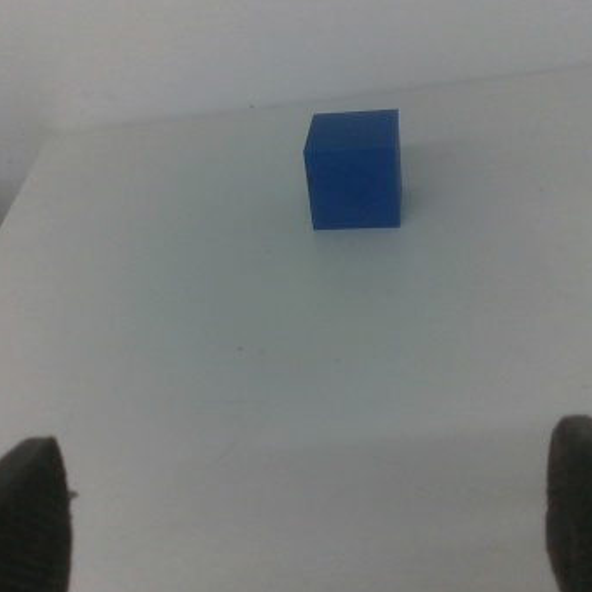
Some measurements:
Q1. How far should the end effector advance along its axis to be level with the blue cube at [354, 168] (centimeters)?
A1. around 30.2 cm

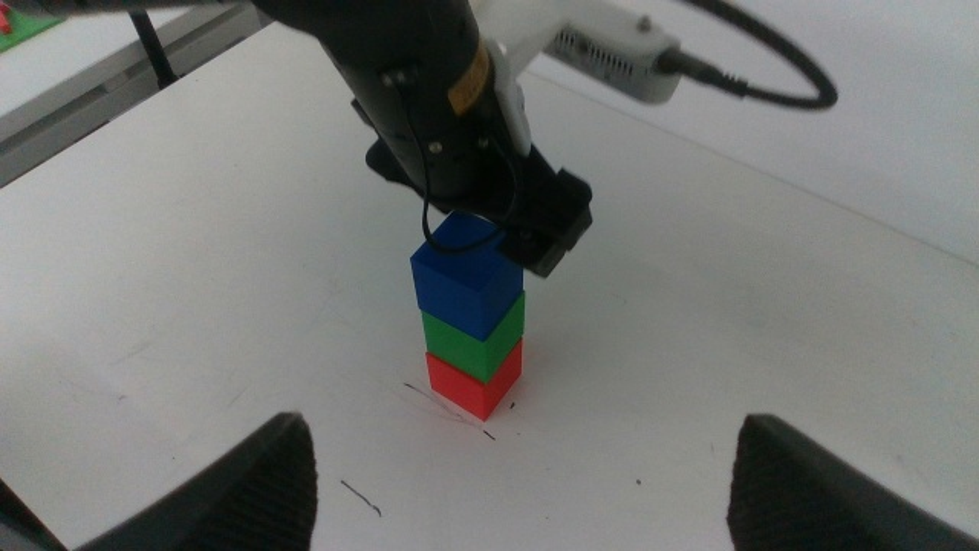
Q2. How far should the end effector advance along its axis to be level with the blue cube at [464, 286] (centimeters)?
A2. around 26.3 cm

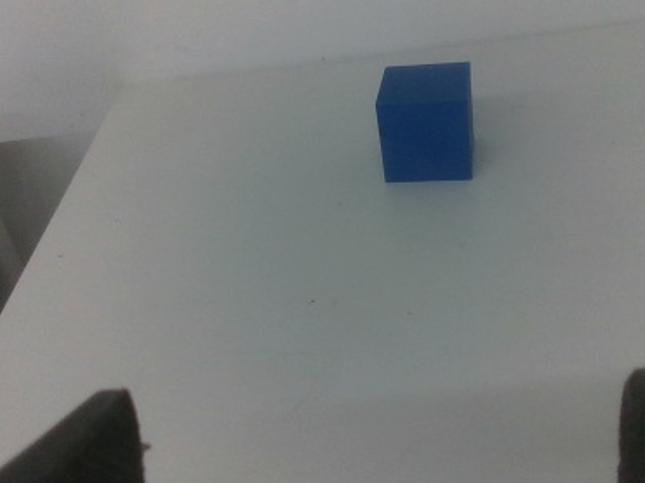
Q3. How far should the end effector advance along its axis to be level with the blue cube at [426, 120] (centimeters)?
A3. around 30.2 cm

